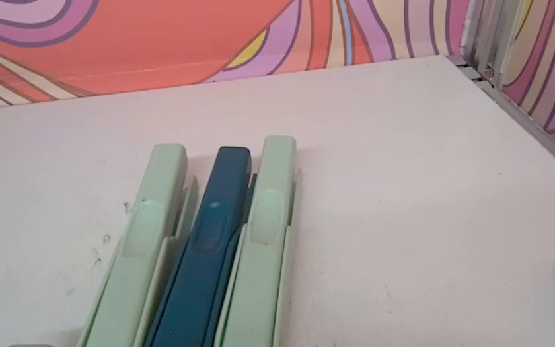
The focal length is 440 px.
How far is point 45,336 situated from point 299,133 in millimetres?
206

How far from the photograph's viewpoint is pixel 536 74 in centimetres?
41.5

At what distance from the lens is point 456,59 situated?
1.544 feet

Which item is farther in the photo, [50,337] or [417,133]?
[417,133]

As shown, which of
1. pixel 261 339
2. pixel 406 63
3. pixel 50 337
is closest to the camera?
pixel 261 339

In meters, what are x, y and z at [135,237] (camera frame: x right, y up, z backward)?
(-0.070, -0.029, -0.225)

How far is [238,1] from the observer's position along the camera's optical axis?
0.415 meters

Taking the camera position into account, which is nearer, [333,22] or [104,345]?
[104,345]

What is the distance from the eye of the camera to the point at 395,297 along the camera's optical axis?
0.229 meters

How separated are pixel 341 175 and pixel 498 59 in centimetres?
26.6

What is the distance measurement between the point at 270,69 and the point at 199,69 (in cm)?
7.1

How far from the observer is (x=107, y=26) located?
1.351 feet

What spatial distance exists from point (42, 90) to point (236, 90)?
7.38 inches

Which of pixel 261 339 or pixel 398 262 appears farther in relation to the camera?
pixel 398 262

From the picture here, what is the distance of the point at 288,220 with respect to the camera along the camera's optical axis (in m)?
0.230

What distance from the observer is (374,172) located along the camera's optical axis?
1.003 ft

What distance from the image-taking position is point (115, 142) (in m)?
0.346

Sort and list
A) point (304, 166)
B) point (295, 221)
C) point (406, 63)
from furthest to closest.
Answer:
point (406, 63)
point (304, 166)
point (295, 221)

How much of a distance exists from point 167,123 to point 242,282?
0.197m

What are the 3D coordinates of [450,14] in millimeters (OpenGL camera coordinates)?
(182, 156, -454)

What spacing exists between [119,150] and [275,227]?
6.60 inches

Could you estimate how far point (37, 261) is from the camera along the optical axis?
0.258 metres

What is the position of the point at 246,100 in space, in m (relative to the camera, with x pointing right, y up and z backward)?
(-0.026, 0.059, -0.388)
